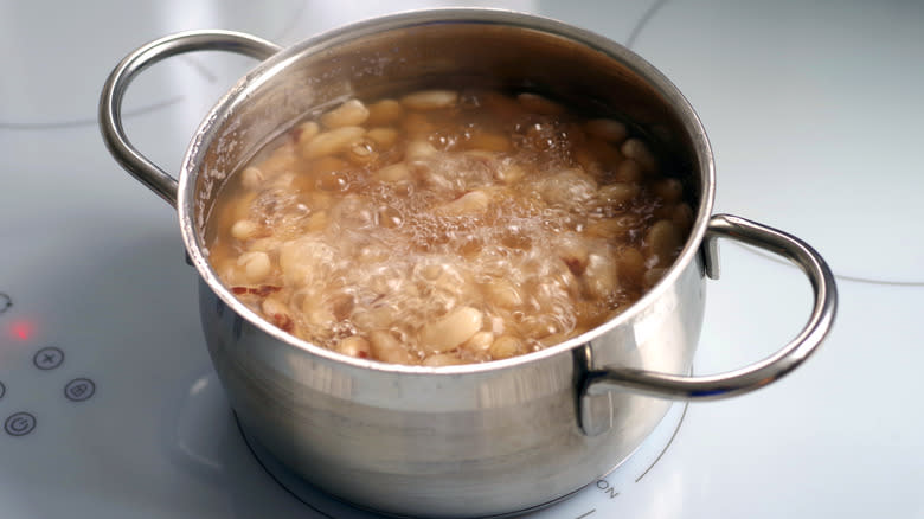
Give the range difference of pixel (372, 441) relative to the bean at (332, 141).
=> -11.2 centimeters.
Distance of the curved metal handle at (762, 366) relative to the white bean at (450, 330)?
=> 9.7 centimeters.
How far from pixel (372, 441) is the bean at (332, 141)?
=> 14.7 centimeters.
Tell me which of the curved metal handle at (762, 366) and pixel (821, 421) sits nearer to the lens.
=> The curved metal handle at (762, 366).
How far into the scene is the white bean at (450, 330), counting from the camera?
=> 44.2 centimeters.
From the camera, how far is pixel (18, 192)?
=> 55.5 centimeters.
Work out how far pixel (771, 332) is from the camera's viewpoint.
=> 49.9 centimeters.
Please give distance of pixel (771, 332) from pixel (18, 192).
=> 28.1 centimeters.
